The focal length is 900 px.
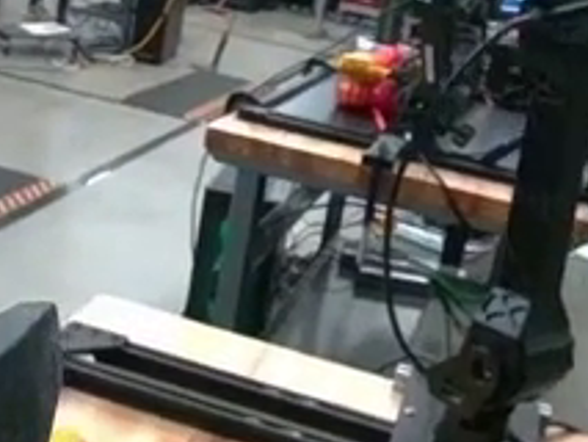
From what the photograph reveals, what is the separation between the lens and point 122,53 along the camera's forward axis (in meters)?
6.13

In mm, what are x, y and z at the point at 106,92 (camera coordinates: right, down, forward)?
(-1125, -770, 5338)

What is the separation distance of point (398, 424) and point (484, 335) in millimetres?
148

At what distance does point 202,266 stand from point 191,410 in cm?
164.1

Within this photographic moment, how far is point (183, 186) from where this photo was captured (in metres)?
4.05

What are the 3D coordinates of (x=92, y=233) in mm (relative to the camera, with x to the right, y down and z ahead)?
(-765, 46, 3397)

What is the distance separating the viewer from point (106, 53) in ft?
19.91

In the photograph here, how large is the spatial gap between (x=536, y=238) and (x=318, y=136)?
1.23 m

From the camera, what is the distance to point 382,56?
211.3cm

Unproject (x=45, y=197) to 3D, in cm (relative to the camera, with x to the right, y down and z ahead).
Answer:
(-101.5, -9.7, 365.0)

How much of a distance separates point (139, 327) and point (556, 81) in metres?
0.48

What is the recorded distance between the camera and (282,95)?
2126 millimetres

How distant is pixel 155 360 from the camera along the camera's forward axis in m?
0.83

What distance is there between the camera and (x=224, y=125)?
184.1 centimetres

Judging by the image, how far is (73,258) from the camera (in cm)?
315.3

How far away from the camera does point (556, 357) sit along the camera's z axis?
2.280 feet
